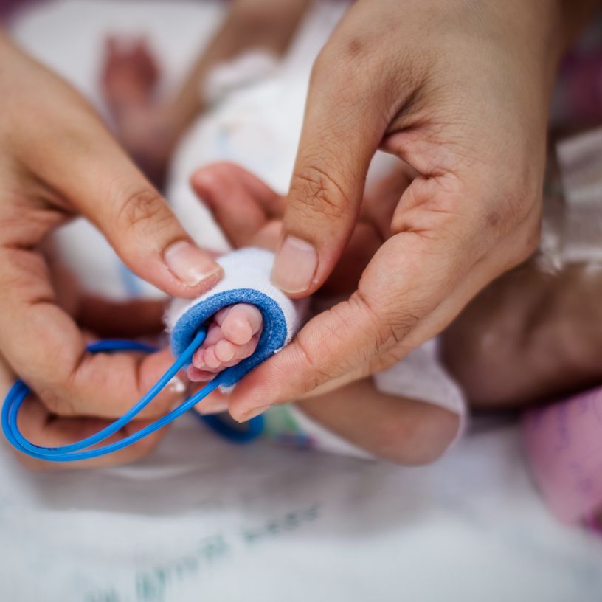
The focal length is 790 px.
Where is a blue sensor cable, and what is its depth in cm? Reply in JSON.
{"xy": [119, 423], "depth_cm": 19.1}
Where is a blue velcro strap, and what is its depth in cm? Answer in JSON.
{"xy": [226, 300], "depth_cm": 18.5}
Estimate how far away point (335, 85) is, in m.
0.195
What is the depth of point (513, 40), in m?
0.212
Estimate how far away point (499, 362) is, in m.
0.264
